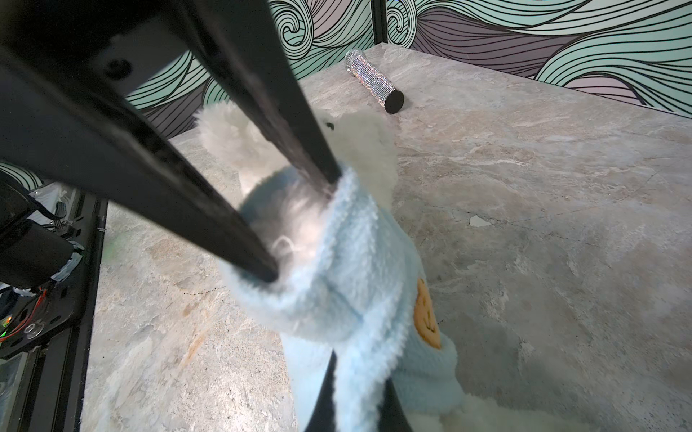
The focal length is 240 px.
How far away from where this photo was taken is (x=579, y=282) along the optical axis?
208mm

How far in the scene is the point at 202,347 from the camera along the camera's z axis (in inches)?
9.03

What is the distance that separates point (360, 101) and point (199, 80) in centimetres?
37.2

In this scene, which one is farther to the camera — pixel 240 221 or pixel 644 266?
pixel 644 266

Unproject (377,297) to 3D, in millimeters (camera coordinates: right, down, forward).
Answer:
(6, 21, 64)

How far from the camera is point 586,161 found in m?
0.29

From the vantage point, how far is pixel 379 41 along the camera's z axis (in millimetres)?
717

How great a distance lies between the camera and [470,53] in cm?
53.4

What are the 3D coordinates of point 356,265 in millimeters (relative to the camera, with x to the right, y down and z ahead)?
(0, 13, 62)

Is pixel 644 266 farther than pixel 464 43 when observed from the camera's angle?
No

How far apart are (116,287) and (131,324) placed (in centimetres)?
6.7

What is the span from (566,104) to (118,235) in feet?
2.25

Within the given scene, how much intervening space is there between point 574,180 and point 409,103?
0.27 metres

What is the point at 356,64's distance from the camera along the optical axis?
51.0 cm

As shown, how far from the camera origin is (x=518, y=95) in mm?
401

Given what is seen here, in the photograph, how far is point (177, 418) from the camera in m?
0.20

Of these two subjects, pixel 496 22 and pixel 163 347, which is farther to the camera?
pixel 496 22

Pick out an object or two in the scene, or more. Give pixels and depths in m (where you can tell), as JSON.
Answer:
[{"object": "light-blue sweater", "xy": [367, 269], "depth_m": 0.063}, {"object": "teddy bear", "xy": [359, 149]}]
